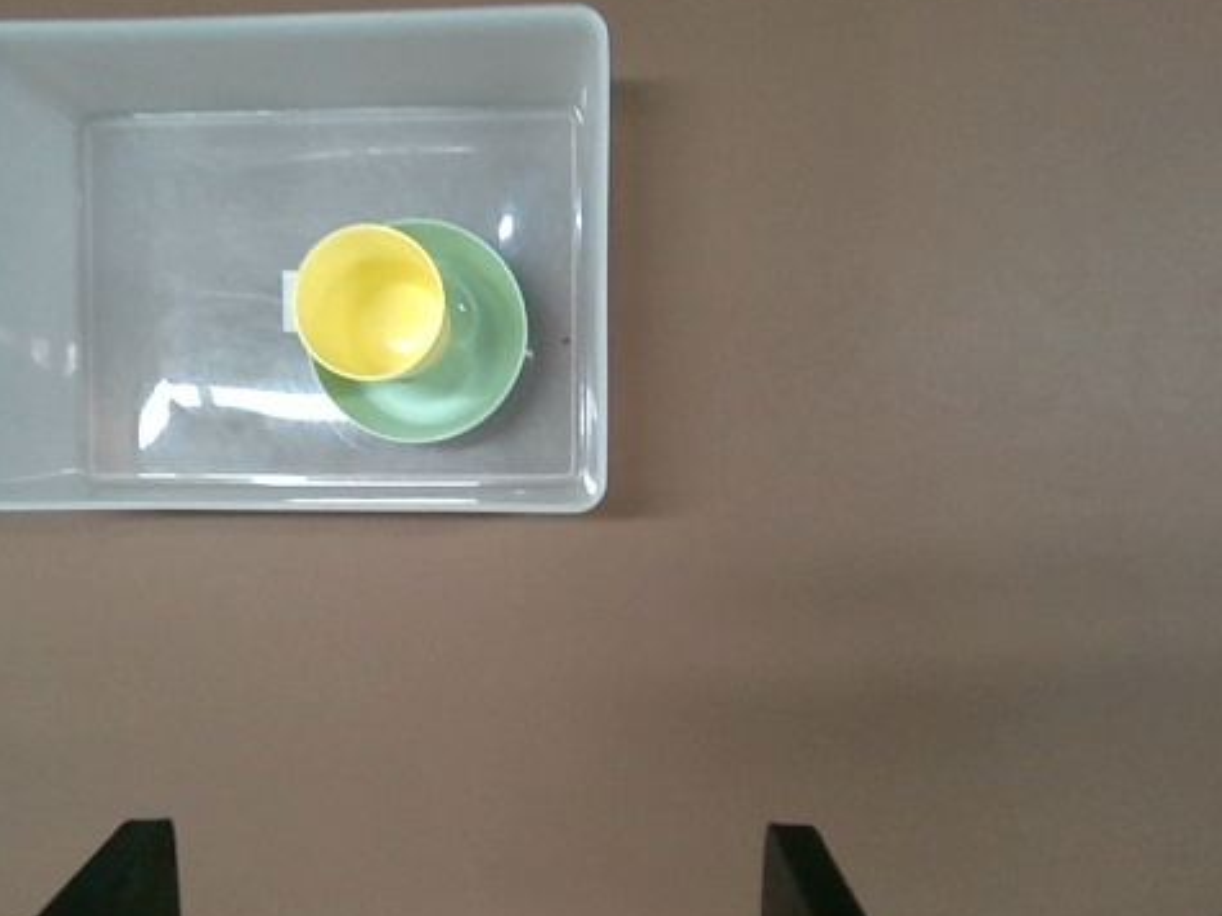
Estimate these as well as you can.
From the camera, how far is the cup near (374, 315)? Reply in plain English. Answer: From where the picture was taken, the cup near (374, 315) is about 52.0 cm away.
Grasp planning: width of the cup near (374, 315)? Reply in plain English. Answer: The cup near (374, 315) measures 7.7 cm across.
